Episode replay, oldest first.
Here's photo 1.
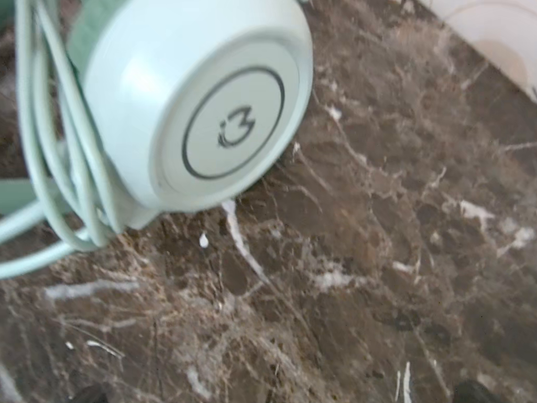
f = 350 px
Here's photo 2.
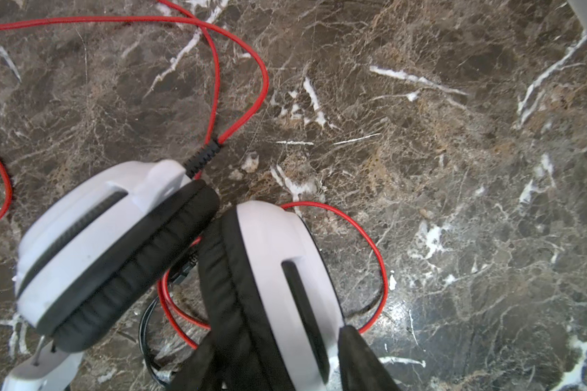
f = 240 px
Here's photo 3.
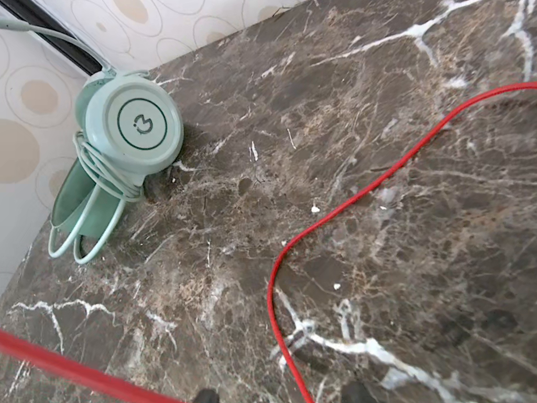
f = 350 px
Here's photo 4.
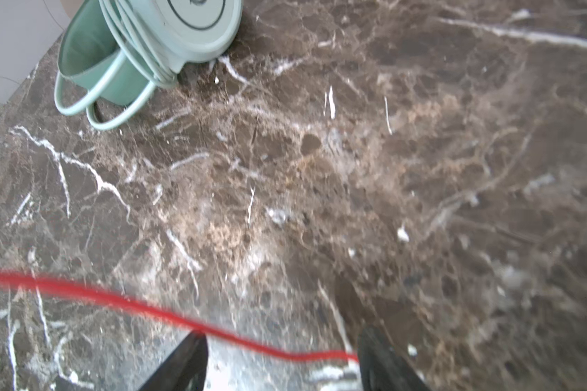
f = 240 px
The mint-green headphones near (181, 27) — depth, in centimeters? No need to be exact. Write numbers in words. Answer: Nineteen centimetres.
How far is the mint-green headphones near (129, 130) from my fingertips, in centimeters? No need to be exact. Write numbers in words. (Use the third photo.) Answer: Thirty-four centimetres.
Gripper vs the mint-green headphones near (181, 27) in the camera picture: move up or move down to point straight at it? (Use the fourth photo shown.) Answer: Up.
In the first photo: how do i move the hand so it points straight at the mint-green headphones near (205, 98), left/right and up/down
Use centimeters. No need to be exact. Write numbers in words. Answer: Left: two centimetres, up: six centimetres.
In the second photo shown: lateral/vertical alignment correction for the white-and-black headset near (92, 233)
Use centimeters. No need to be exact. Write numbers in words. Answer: Left: seven centimetres, up: four centimetres.
